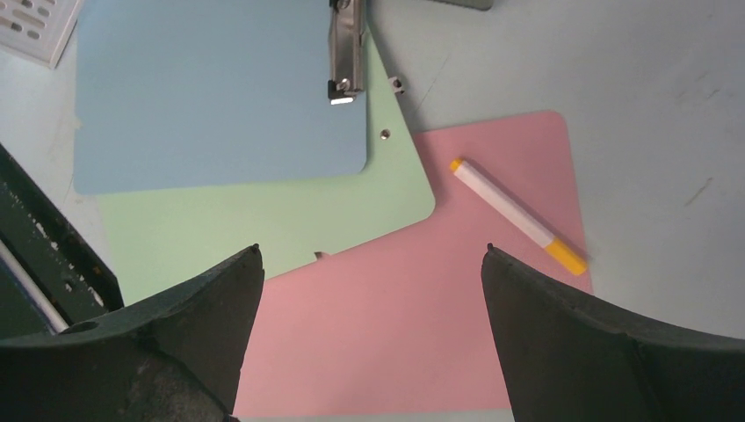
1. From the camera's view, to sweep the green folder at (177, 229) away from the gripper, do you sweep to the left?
Yes.
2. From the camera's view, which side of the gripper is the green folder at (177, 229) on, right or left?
Left.
